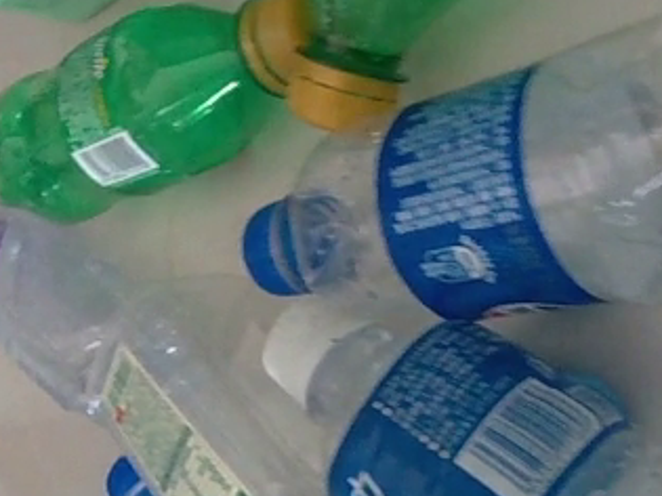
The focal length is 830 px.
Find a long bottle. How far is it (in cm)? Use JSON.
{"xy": [658, 162], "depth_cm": 15.0}
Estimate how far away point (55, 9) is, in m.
0.36
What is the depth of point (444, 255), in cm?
18.2
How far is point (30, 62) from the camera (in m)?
0.42
